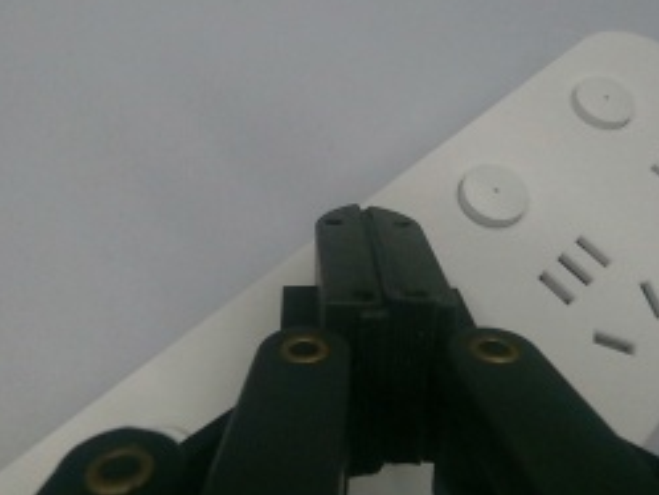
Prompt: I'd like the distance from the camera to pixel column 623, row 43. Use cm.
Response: 15.1 cm.

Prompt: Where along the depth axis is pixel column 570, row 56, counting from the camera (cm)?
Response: 14.7 cm.

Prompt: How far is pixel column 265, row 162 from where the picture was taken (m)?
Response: 0.160 m.

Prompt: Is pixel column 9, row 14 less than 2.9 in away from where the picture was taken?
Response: No.

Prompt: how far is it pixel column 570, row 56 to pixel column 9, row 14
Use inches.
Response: 6.6 in.

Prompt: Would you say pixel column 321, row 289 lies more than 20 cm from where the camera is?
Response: No.

